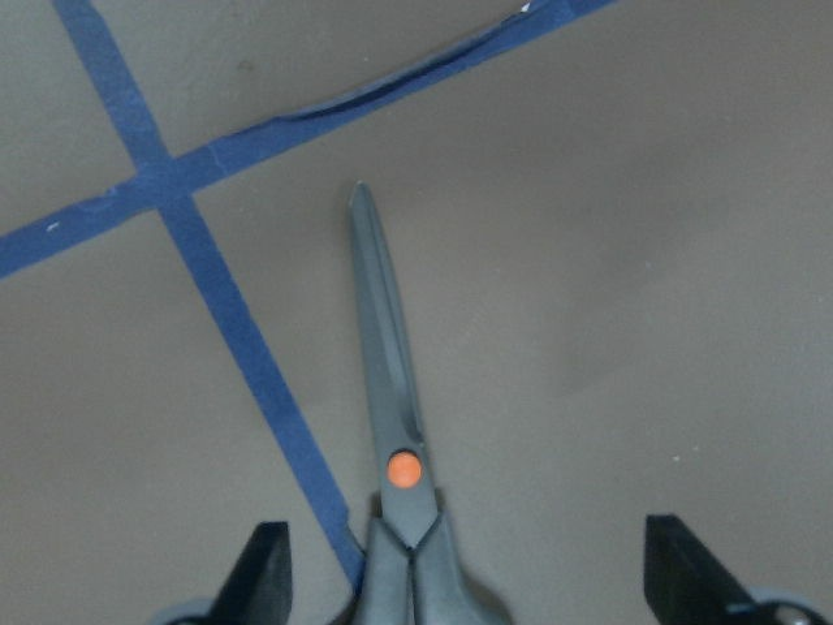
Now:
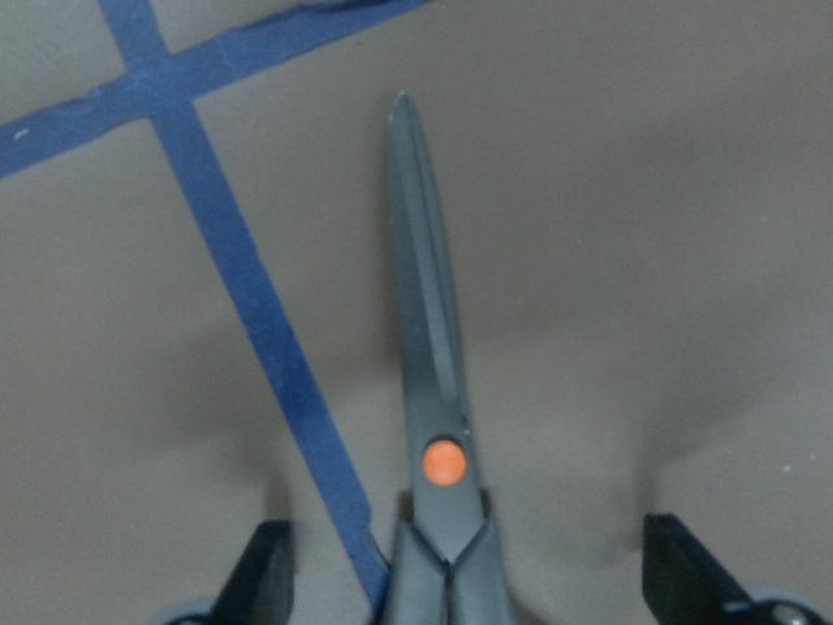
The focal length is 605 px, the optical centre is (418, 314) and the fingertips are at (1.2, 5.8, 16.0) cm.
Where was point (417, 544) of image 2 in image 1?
[386, 534]
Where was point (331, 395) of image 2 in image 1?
[312, 420]
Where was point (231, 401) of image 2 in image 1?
[231, 429]
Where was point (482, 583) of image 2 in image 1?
[438, 563]
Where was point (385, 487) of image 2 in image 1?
[359, 491]
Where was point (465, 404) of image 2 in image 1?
[419, 422]
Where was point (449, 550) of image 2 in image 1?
[411, 538]
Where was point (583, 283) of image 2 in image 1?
[511, 322]
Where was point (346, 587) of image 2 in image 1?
[331, 573]
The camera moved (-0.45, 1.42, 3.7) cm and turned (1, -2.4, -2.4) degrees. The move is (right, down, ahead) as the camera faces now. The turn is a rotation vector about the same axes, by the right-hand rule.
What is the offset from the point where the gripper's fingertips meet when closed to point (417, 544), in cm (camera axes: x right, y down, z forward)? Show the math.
Same point in image 1: (386, 534)
Lens distortion: small
With the camera's turn undone = (386, 534) rotated by (-1, 2.4, 2.4) degrees = (402, 545)
Parallax in x = 402 - 417 = -15 px
Pixels from centre = 402 - 418 = -16 px
Depth = (focal length * move right - pixels from centre * move ahead) / parallax = (605 * (-0.45) - (-16) * 3.7) / (-15) = (-272.25 - (-59.2)) / (-15) = -213.05 / (-15) = 14.2 cm
Right of the camera = (x - centre x) * depth / focal length = (417 - 418) * 14.2 / 605 = 0.0 cm
Down from the camera = (y - centre y) * depth / focal length = (544 - 314) * 14.2 / 605 = 5.4 cm
From the fingertips = (right, down, depth) - fingertips = (0.0, 5.4, 14.2) - (1.2, 5.8, 16.0) = (-1.2, -0.4, -1.8) cm
Would the fingertips close on that exact spot? yes
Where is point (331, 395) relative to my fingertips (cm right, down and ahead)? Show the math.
Same point in image 1: (312, 420)
Lens distortion: small
With the camera's turn undone = (312, 420) rotated by (-1, 2.4, 2.4) degrees = (333, 426)
Parallax in y = 426 - 395 = 31 px
Pixels from centre = 426 - 314 = 112 px
Depth = (focal length * move down - pixels from centre * move ahead) / parallax = (605 * 1.42 - 112 * 3.7) / 31 = (859.1 - 414.4) / 31 = 444.7 / 31 = 14.3 cm
Right of the camera = (x - centre x) * depth / focal length = (331 - 418) * 14.3 / 605 = -2.1 cm
Down from the camera = (y - centre y) * depth / focal length = (395 - 314) * 14.3 / 605 = 1.9 cm
From the fingertips = (right, down, depth) - fingertips = (-2.1, 1.9, 14.3) - (1.2, 5.8, 16.0) = (-3.3, -3.9, -1.7) cm
Would the fingertips close on that exact spot? no
